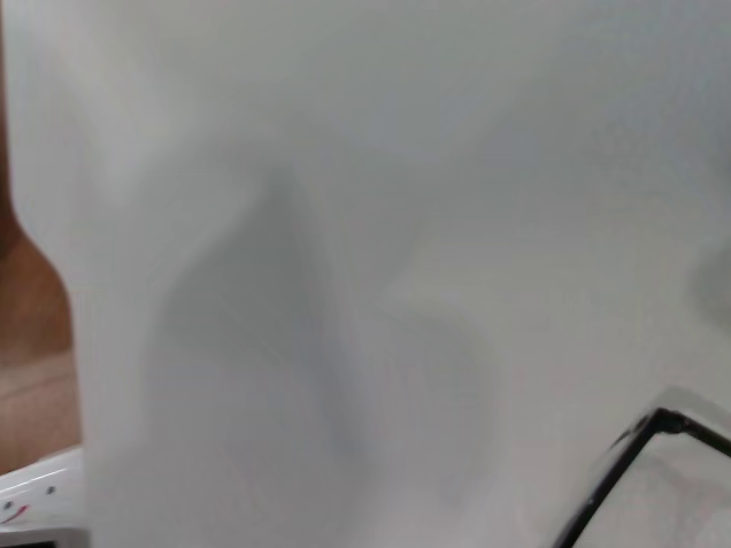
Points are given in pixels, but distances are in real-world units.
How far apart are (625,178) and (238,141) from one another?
15.9 cm

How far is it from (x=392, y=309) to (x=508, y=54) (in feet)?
0.370

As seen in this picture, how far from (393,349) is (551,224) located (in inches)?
2.99

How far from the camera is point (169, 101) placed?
0.315m

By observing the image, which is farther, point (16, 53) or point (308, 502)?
point (16, 53)

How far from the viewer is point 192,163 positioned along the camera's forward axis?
0.304m

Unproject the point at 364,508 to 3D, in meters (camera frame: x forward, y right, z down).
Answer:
(0.254, 0.000, 0.085)

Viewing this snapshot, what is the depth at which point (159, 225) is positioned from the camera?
0.298 metres

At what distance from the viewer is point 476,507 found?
0.807 ft

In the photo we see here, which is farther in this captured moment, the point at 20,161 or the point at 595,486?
the point at 20,161

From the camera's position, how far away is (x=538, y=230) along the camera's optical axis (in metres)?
0.263

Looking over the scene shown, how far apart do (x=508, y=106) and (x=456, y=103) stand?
0.021m

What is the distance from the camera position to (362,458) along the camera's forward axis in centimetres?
25.8

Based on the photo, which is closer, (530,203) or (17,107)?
(530,203)

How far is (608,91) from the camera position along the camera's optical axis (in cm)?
26.6

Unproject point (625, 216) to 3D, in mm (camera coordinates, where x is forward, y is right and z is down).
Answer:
(257, 96, -21)

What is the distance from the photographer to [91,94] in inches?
12.74

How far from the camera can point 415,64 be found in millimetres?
292

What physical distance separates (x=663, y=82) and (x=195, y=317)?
0.203m

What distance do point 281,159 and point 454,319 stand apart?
0.333 ft

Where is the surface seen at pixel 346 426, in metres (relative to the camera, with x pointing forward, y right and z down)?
(0.262, -0.007, 0.058)
